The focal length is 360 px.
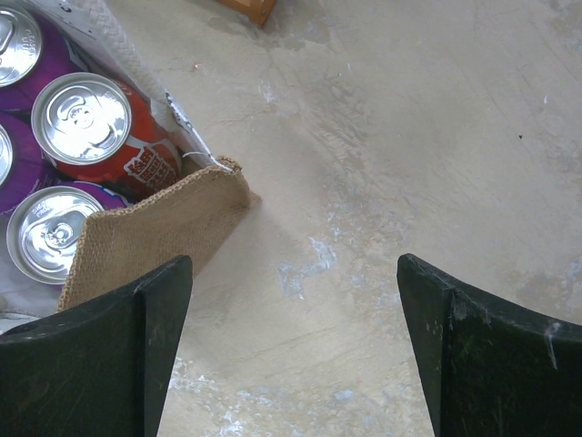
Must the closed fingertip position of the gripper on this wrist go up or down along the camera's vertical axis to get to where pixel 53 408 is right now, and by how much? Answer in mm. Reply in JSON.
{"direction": "down", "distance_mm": 19}

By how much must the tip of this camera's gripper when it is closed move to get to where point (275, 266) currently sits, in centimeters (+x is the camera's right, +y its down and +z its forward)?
(-1.8, 2.2, 16.9)

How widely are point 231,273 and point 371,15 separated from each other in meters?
0.285

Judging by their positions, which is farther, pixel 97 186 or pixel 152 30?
pixel 152 30

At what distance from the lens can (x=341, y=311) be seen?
321 millimetres

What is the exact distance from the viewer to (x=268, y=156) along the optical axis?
1.073 feet

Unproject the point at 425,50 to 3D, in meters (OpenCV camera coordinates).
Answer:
(0.128, -0.172, 0.353)

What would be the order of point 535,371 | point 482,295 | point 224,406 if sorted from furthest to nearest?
1. point 224,406
2. point 482,295
3. point 535,371

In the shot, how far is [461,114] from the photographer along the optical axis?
13.81 inches

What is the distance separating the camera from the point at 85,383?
7.5 centimetres

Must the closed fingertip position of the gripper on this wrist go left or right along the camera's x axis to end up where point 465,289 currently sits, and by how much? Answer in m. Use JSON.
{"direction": "right", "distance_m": 0.049}

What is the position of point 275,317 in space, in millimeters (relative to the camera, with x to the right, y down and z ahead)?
(-19, 83, 315)

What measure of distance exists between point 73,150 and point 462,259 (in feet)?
1.063

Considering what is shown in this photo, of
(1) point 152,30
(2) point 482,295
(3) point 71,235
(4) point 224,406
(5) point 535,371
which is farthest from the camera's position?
(1) point 152,30

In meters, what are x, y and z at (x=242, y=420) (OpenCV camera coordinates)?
(-0.047, 0.169, 0.304)

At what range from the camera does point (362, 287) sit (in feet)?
1.067

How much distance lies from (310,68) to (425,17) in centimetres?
13.2

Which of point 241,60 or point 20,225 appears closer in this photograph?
point 20,225

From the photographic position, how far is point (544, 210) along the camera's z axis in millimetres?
350

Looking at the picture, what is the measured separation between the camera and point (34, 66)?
7.87 inches

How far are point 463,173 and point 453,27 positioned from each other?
0.494ft

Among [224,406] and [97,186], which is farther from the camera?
[224,406]

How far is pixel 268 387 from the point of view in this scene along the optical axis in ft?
1.014

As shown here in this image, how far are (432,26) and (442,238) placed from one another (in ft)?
0.701

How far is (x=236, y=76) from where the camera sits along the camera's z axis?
331 millimetres

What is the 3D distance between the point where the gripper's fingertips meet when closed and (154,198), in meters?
0.070

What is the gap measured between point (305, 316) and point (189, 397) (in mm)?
120
